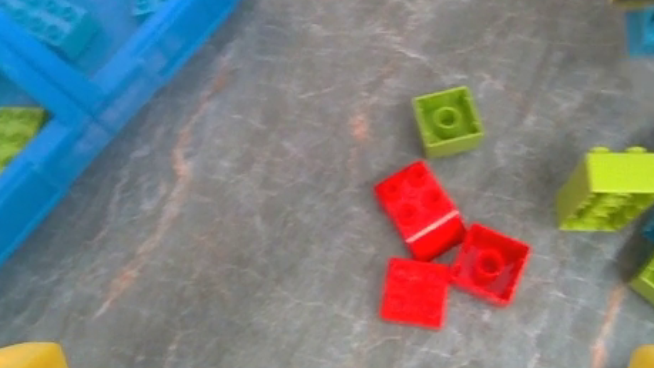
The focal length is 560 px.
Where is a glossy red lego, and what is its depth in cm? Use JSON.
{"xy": [412, 197], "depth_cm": 30.3}
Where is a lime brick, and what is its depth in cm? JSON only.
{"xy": [611, 186], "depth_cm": 24.9}
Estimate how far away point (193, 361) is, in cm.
30.2
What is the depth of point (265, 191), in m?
0.335
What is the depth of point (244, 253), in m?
0.322
